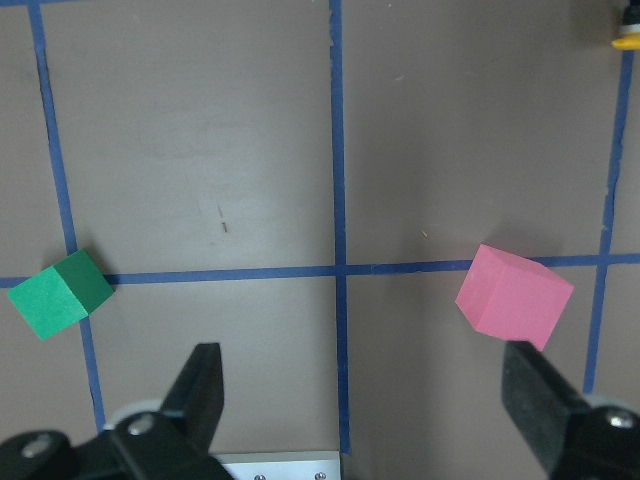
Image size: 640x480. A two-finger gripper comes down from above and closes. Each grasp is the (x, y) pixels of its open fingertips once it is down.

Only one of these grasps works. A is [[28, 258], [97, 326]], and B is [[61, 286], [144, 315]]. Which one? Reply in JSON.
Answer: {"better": "A", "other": "finger_hits_object"}

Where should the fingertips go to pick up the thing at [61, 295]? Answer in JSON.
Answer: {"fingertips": [[37, 244], [102, 329]]}

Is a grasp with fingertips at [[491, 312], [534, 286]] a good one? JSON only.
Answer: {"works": false, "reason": "too_narrow"}

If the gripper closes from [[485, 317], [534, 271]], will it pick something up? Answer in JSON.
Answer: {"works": false, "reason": "too_narrow"}

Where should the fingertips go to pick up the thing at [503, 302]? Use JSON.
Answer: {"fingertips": [[471, 331], [548, 256]]}

